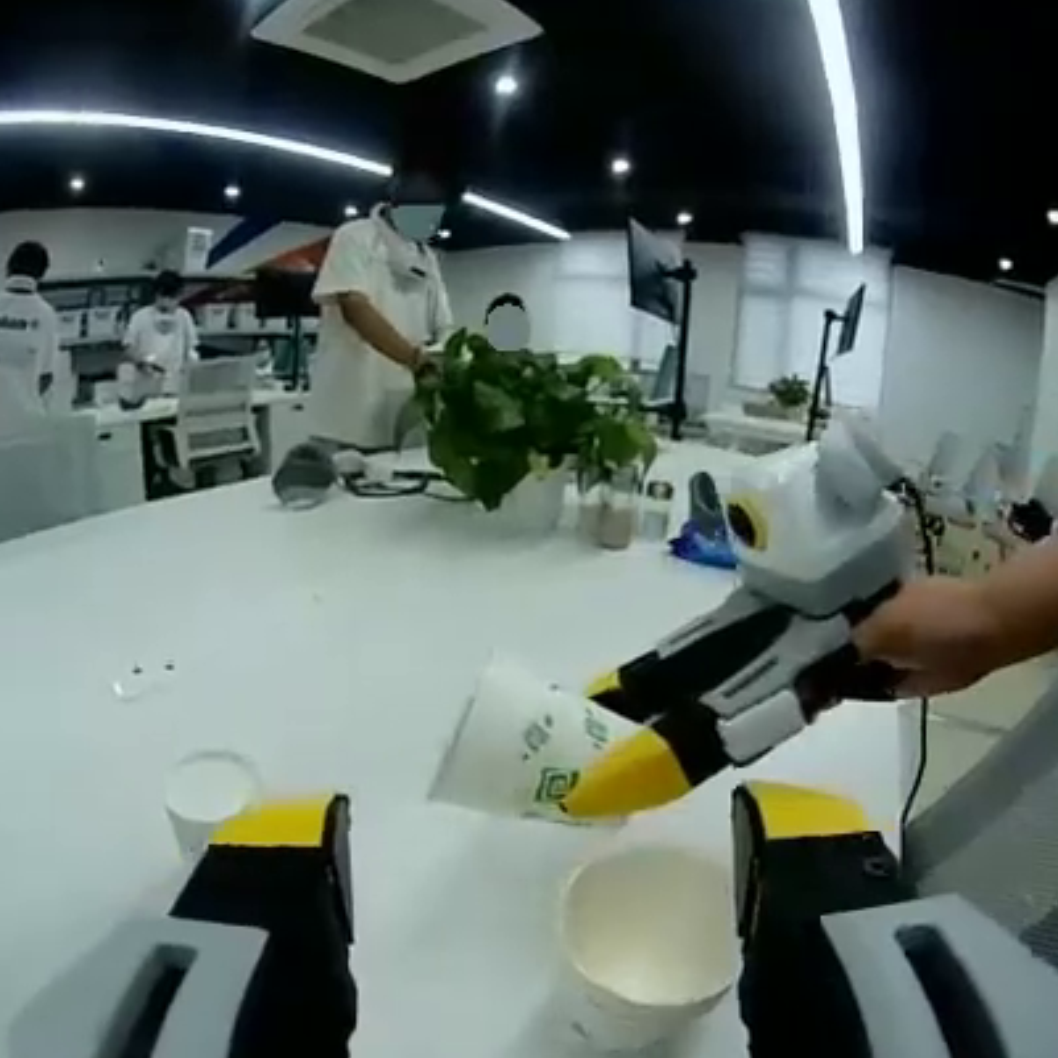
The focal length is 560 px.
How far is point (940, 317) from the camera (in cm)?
413.1
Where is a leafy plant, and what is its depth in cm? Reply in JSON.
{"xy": [510, 415], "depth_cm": 73.6}
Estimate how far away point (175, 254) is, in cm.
400.4
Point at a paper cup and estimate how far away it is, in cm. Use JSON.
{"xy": [529, 734], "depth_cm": 21.0}
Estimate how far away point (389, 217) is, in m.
1.40
